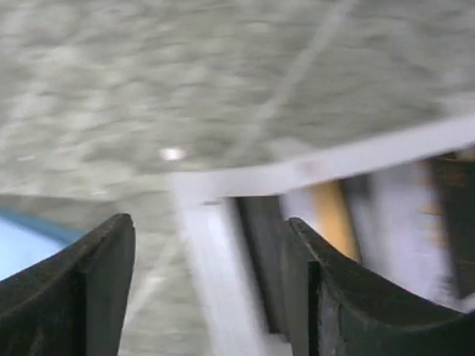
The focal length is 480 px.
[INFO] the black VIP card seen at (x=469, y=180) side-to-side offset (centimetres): 12.8 right
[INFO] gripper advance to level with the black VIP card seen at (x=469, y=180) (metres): 0.068
